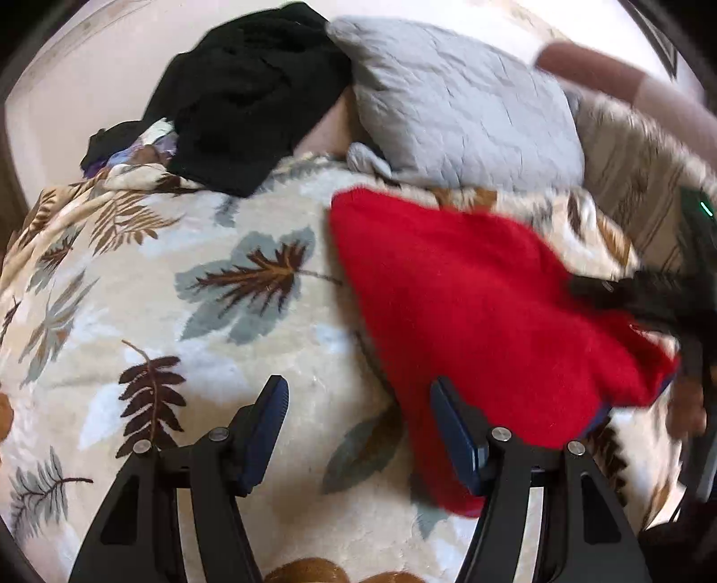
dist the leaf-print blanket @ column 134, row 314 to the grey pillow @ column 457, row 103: 19.8 inches.
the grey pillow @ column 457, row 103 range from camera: 12.6 inches.
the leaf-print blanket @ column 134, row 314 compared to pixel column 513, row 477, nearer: Pixel column 513, row 477.
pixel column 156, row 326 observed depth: 7.4 inches.
